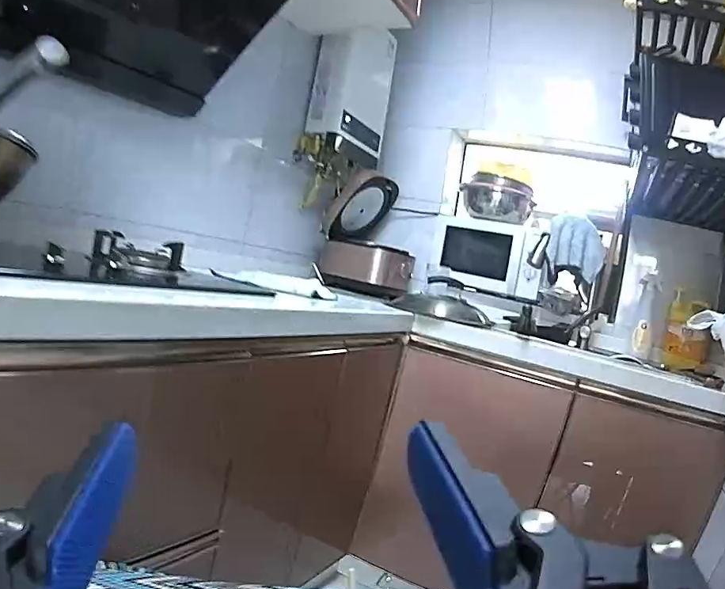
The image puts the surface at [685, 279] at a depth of 1.4 meters.
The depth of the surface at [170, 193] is 1.2 meters.
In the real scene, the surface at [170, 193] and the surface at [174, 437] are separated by 0.8 meters, point to point.
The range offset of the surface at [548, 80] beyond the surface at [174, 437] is 1.0 meters.
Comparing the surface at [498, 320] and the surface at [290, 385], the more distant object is the surface at [498, 320].
